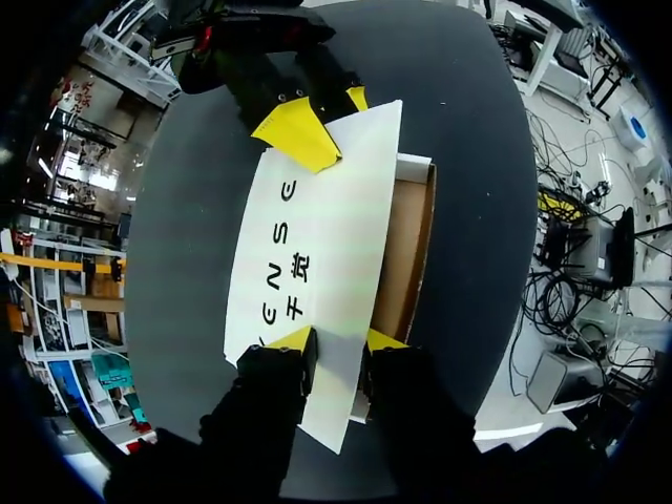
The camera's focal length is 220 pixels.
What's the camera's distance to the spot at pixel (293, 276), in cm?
12.1 cm
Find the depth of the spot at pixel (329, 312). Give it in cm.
10.3 cm
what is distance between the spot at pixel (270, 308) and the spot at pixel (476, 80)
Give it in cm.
30.1 cm
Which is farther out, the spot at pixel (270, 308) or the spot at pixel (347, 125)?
the spot at pixel (270, 308)
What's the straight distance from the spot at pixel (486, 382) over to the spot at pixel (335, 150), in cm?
21.4 cm
